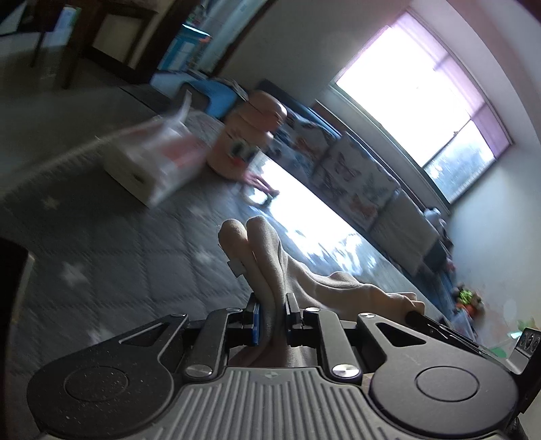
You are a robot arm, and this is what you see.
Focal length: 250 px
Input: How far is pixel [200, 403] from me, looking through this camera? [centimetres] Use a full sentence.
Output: Pixel [200, 403] is at a depth of 4.8 centimetres.
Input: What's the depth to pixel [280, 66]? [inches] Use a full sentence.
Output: In camera coordinates, pixel [280, 66] has a depth of 63.1 inches.
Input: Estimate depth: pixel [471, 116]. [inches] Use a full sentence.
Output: The distance between the lens and pixel [471, 116] is 76.2 inches.
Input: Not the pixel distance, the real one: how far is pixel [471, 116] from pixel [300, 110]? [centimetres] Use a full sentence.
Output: The distance from pixel [471, 116] to pixel [300, 110] is 213.5 centimetres.
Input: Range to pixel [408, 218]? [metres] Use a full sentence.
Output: Pixel [408, 218] lies at roughly 1.807 metres from the camera.
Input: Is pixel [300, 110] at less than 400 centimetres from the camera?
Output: Yes.
